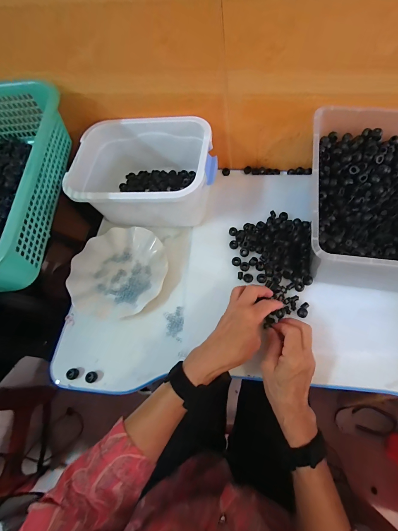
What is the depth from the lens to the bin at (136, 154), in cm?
50.7
